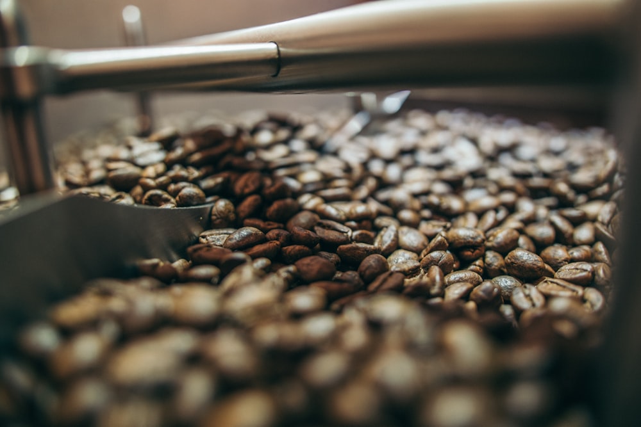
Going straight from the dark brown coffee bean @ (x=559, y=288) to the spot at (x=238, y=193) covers 8.1 cm.
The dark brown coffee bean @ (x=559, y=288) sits 12.1 cm from the camera.
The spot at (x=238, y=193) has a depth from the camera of 14.3 cm.
